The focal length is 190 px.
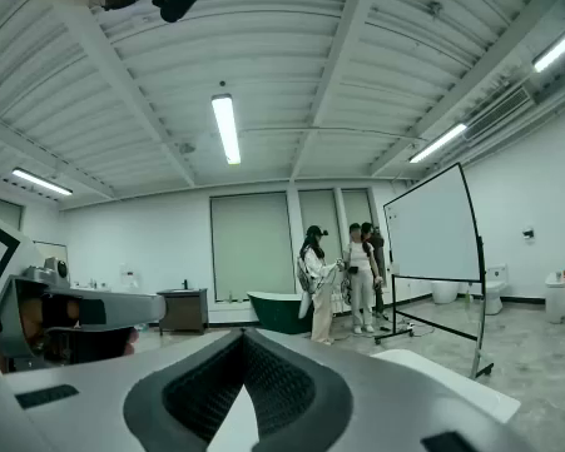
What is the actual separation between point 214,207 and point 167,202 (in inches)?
58.35

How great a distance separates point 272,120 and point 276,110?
0.27 meters

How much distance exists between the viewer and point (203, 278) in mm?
4631

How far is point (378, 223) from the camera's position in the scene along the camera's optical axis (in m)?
5.49

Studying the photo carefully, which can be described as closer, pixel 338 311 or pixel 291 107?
pixel 291 107

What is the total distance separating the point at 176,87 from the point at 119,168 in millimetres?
3037

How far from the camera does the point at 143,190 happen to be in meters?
4.62

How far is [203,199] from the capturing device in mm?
5092

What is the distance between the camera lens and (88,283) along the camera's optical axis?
3.86 meters

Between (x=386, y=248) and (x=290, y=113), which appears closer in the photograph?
(x=290, y=113)

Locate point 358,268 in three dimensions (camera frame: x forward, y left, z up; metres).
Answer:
(3.726, -1.534, -0.828)

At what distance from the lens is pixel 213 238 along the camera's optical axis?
194.93 inches

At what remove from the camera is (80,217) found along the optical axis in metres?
4.22

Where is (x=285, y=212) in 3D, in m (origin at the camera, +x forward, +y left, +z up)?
(5.470, -0.077, 0.394)

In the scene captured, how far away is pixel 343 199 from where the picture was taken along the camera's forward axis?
5731 millimetres

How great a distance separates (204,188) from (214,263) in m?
2.23

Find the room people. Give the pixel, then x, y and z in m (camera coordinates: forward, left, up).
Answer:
(357,276), at (3.745, -1.527, -0.985)
